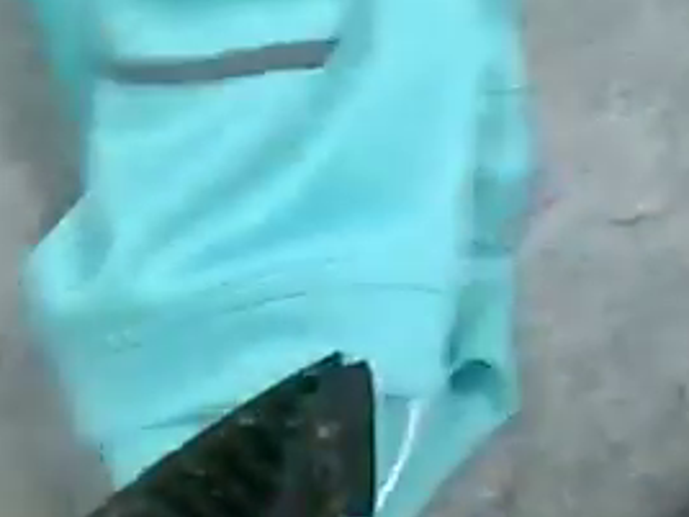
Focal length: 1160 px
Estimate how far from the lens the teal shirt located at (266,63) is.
215 millimetres
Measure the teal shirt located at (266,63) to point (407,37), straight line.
28 millimetres
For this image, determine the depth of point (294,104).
216 millimetres
